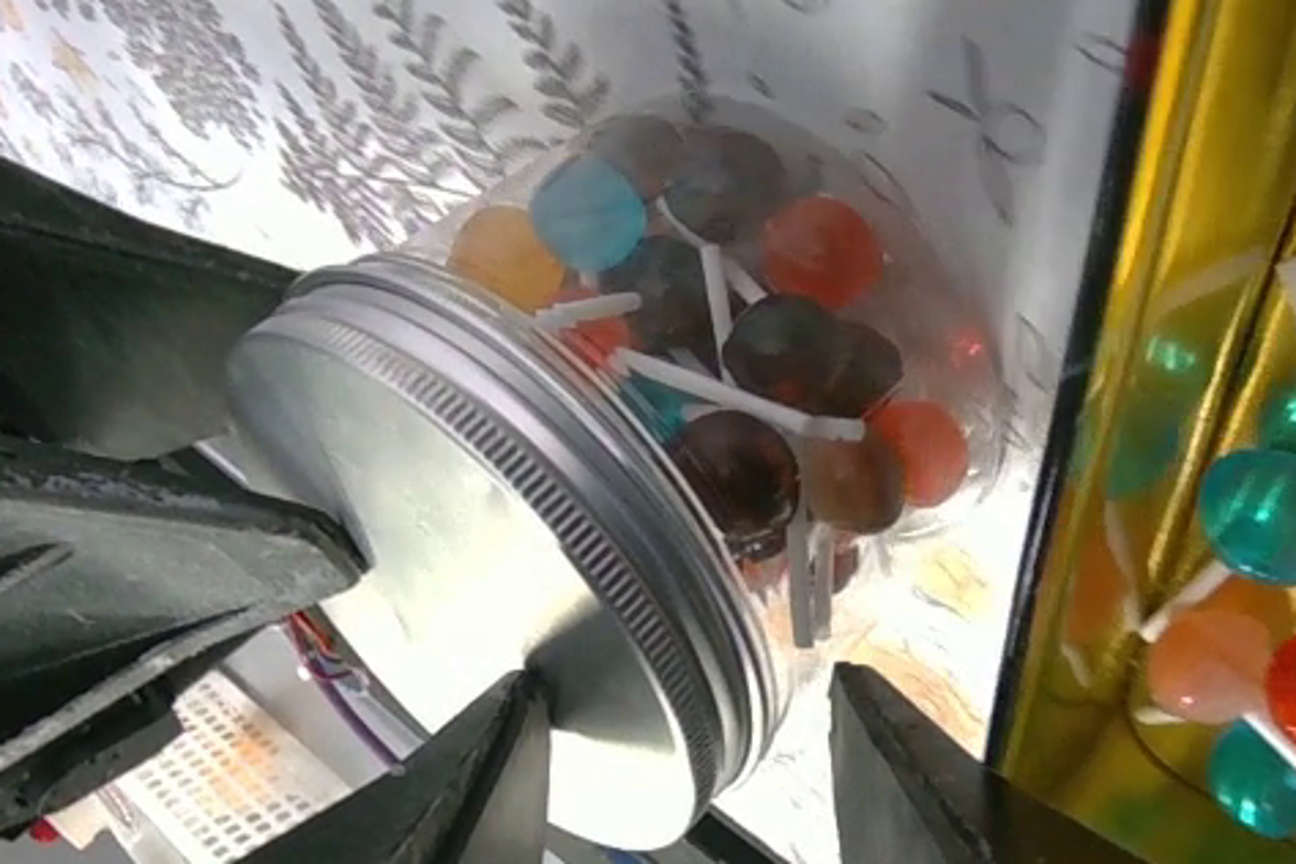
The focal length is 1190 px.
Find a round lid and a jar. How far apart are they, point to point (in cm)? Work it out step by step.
Round lid: pixel (425, 416), depth ≈ 12.0 cm
Jar: pixel (624, 403), depth ≈ 12.2 cm
Difference across the image ≈ 2.0 cm
Depth difference = 12.2 - 12.0 = 0.2 cm
Distance = √(difference across the image² + depth difference²) = √(2.0² + 0.2²) = 2.0 cm
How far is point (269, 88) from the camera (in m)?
0.24
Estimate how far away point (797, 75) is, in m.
0.14
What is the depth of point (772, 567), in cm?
13.2
